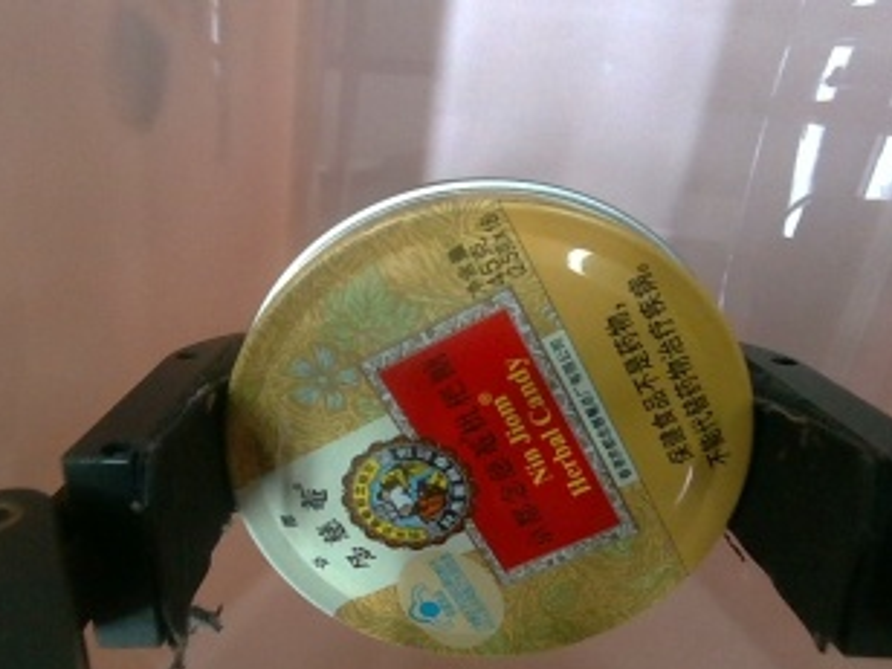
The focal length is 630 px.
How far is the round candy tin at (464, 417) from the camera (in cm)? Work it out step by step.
True size: about 6.6 cm
Opposite edges: (230, 417), (748, 417)
Size in the image = 748 - 230 = 518 px
Depth = focal length * true size / size in the image = 630 * 6.6 / 518 = 8.0 cm
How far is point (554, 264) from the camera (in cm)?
7.2
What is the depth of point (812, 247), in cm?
14.8
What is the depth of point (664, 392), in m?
0.077
